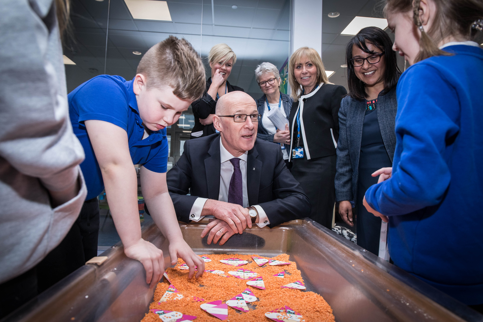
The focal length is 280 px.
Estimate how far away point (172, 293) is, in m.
0.81
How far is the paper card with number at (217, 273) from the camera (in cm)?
98.2
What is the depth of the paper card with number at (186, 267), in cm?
100.9
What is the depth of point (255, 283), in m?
0.90
